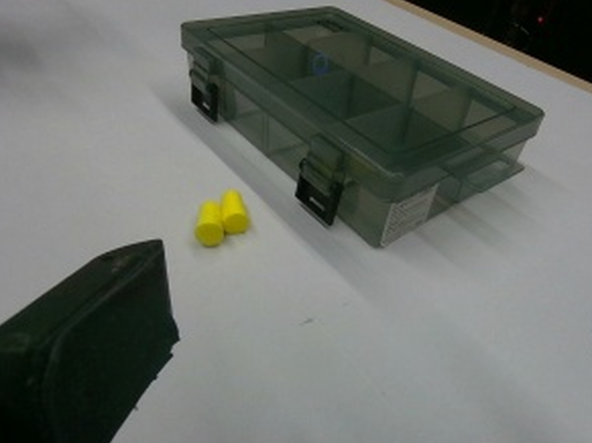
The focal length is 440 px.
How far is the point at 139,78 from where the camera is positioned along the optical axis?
13.21 inches

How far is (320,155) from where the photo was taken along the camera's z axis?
21.2 cm

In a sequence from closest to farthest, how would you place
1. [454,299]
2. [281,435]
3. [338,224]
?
[281,435] < [454,299] < [338,224]

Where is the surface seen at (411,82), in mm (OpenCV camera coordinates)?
(84, -100, 312)

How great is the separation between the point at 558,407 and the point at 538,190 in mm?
152

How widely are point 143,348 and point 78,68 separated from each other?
12.55 inches

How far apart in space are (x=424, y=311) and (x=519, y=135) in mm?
122

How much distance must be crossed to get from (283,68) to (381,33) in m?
0.086

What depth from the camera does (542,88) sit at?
1.274 feet

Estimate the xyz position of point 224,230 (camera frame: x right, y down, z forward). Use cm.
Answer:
(-3.3, 0.4, 21.8)

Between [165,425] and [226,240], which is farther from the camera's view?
[226,240]

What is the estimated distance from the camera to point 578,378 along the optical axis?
0.167 metres

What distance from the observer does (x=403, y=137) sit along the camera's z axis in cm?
24.8

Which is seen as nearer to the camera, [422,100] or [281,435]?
[281,435]

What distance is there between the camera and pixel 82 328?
64 millimetres

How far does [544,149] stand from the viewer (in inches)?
12.00

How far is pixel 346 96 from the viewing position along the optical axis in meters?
0.281

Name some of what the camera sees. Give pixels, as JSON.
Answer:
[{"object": "box", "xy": [354, 112]}]
